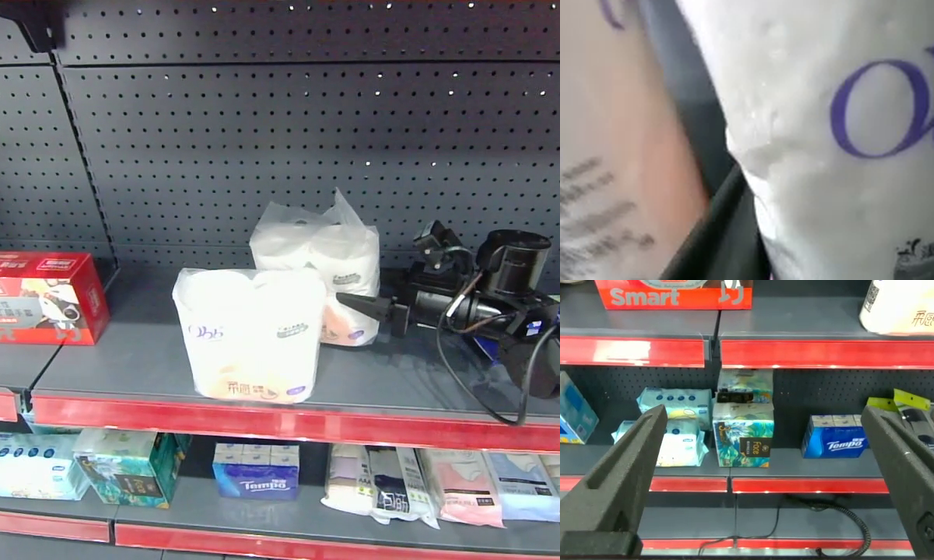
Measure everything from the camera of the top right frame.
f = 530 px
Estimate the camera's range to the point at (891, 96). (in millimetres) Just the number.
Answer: 68
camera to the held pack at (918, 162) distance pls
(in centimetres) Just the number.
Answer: 7.2
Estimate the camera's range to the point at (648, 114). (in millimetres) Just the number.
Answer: 168
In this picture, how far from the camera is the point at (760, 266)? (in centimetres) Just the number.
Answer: 10.0
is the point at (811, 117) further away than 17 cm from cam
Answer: No
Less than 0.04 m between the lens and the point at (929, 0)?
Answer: No
